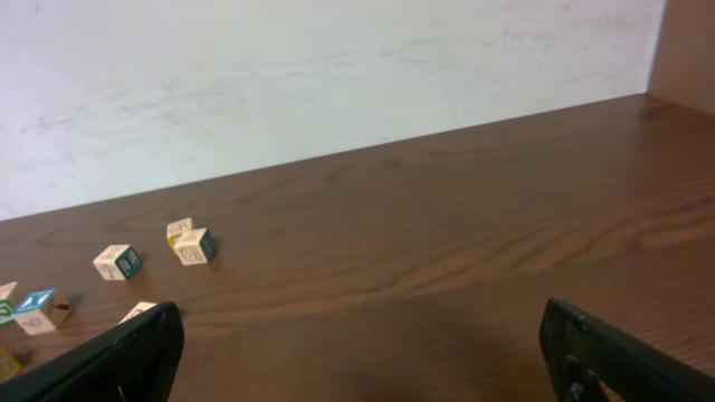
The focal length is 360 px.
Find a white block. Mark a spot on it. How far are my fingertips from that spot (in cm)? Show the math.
Where the fingertips would meet: pixel (353, 332), depth: about 9.5 cm
White block: pixel (194, 243), depth: about 39.8 cm
Ahead = object depth - fingertip depth = 39.8 - 9.5 = 30.3 cm
Right of the fingertips: about -17.5 cm
Down from the fingertips: about 1.4 cm
Total distance = sqrt(ahead^2 + right^2 + down^2) = sqrt(30.3^2 + (-17.5)^2 + 1.4^2) = 35.0 cm
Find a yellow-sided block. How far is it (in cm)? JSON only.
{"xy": [180, 227], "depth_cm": 43.3}
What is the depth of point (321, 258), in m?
0.386
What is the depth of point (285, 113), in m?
0.557
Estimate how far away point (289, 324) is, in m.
0.317
